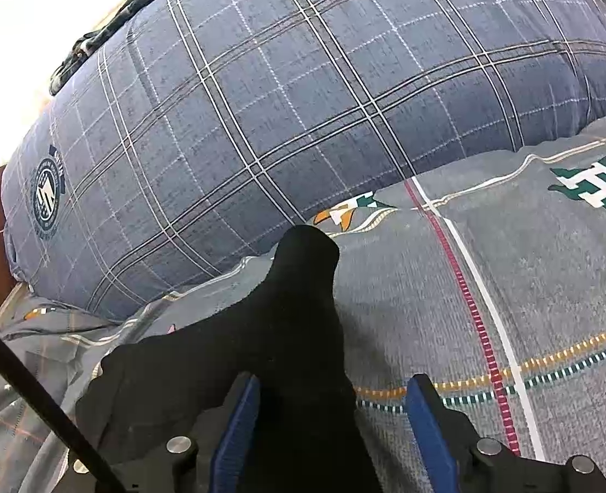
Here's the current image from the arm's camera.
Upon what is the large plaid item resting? On the patterned grey fabric.
what depth is the point at [281, 380] at
I need it in cm. 12.3 cm
How far back from the lens is the spot at [262, 19]? I need it in cm. 37.1 cm
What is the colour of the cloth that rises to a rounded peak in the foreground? The cloth is black.
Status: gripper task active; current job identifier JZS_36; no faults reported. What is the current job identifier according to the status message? JZS_36
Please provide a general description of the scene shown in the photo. The photo shows a close view of soft furnishings, with a large plaid cushion-like object behind a patterned fabric surface. A dark piece of cloth stands up in the foreground. Parts of a gripper are visible along the lower edge.
Give me the depth of the spot at [278, 356]. I need it in cm. 13.0 cm
